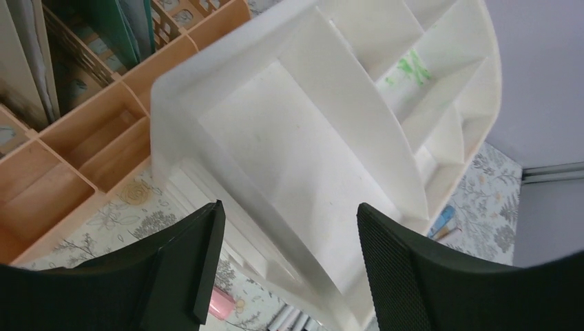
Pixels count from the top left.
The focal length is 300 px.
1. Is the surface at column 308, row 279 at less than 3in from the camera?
no
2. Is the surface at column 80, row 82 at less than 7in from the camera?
no
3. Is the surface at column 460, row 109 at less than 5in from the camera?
no
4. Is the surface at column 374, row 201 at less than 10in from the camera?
yes
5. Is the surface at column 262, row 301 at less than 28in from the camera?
yes
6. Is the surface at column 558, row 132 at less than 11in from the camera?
no
